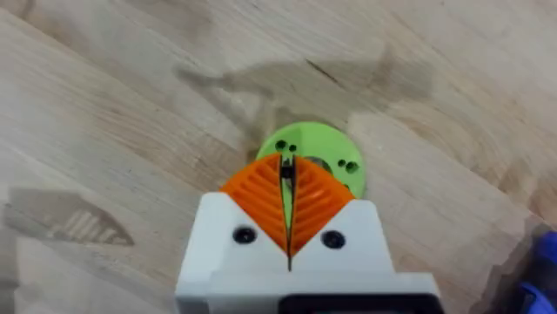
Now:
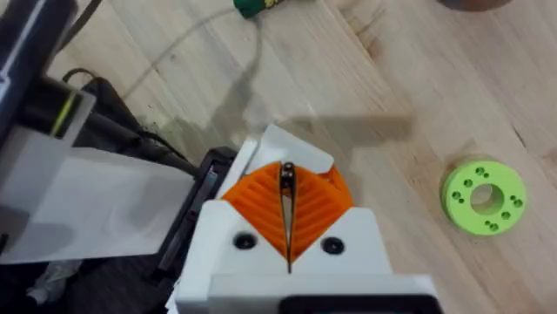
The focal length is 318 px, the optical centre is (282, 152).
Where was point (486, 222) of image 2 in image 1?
hidden
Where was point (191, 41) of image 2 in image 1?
out of view
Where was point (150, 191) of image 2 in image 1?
out of view
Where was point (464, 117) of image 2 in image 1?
[238, 77]
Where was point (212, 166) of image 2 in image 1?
moved
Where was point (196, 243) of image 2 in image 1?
on the gripper
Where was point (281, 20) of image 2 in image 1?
out of view
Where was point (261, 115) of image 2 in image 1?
out of view
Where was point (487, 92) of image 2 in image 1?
[252, 28]
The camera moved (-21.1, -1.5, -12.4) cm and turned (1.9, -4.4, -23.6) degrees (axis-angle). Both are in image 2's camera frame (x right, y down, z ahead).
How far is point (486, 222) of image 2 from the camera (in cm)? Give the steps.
Match in image 1: hidden, so can't triangulate
Depth by eye ≈ 38.3 cm
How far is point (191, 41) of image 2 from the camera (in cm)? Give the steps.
Match in image 1: out of view, so can't triangulate
Depth by eye ≈ 40.0 cm
